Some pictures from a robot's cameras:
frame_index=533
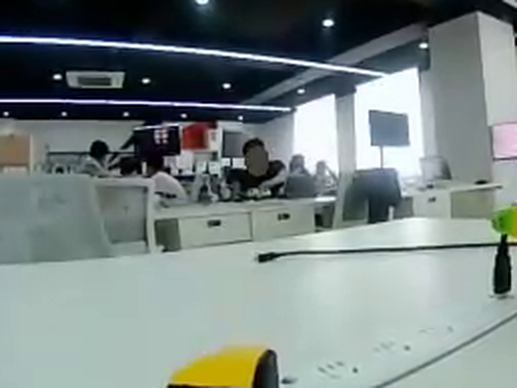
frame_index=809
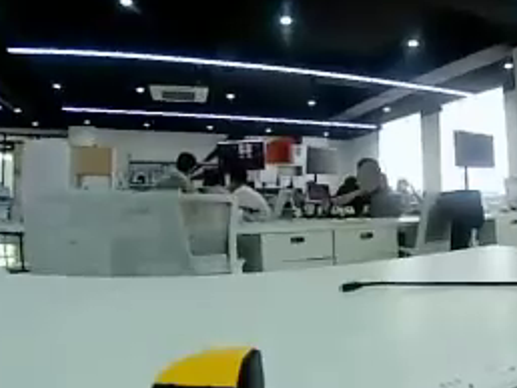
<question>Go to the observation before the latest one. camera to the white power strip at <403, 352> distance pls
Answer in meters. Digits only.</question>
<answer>0.25</answer>
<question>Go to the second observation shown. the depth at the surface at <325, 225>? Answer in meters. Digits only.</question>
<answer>2.27</answer>
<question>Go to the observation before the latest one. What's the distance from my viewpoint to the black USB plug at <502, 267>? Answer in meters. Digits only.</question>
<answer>0.31</answer>
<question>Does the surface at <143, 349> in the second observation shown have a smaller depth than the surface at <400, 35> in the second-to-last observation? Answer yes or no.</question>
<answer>Yes</answer>
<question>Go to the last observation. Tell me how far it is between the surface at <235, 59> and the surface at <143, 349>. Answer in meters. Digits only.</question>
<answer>5.32</answer>
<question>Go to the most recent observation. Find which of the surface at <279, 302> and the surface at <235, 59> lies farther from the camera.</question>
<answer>surface at <235, 59></answer>
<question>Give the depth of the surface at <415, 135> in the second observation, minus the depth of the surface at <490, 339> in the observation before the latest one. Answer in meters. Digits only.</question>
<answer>5.87</answer>
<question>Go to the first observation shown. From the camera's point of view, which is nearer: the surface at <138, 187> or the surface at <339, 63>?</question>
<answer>surface at <138, 187></answer>
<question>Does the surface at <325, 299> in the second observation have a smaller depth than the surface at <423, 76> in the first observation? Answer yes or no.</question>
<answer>Yes</answer>
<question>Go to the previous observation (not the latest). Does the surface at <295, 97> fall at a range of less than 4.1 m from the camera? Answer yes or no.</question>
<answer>No</answer>
